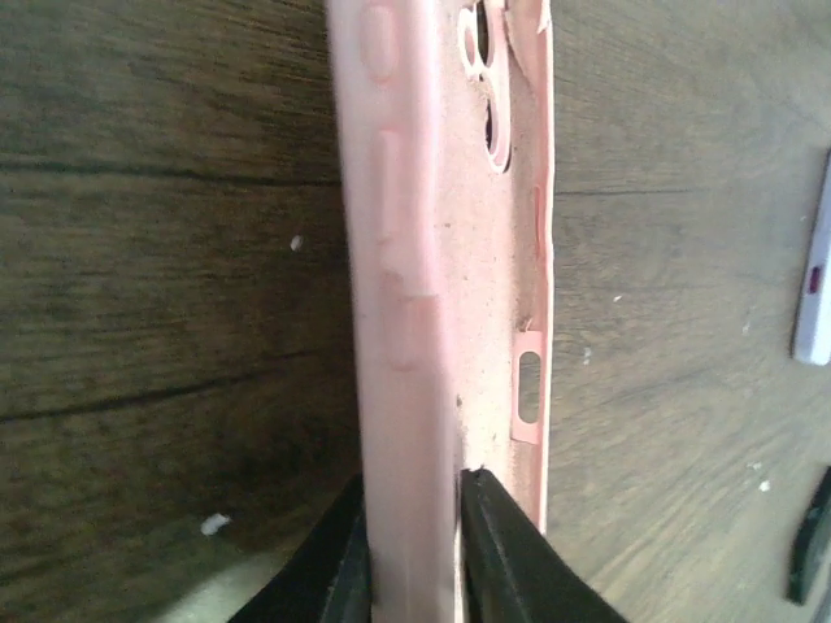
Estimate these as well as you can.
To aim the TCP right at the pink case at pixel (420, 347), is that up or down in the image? Up.
